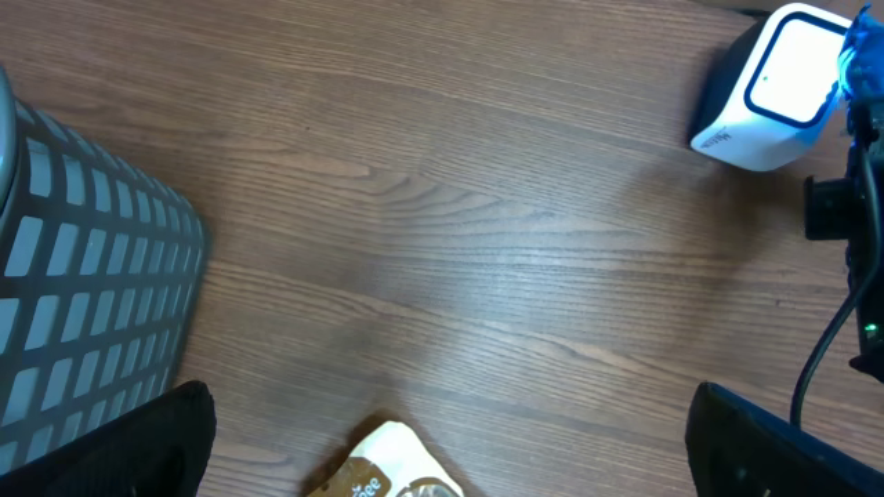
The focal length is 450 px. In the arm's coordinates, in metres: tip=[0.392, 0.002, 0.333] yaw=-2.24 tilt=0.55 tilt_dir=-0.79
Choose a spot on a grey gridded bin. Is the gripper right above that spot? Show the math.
Grey gridded bin: at (102, 234)
Going straight down, the gripper lands at: (417, 315)
Offset right in the picture ≈ -0.175 m
Offset up in the picture ≈ 0.054 m
Picture right, in the arm's axes = (cos(yaw), sin(yaw)) = (cos(-2.24), sin(-2.24)) = (-0.620, -0.784)
Picture up, in the arm's axes = (-sin(yaw), cos(yaw)) = (0.784, -0.620)
Move = offset right × picture right + offset up × picture up = -0.175 × (-0.620, -0.784) + 0.054 × (0.784, -0.620) = (0.151, 0.104) m
Target = tip + move = (0.392, 0.002) + (0.151, 0.104) = (0.543, 0.106) m
Length of the move = √(0.151² + 0.104²) = 0.183 m
Lined up (within 0.02 m)? 0.183 ≥ 0.02, so no
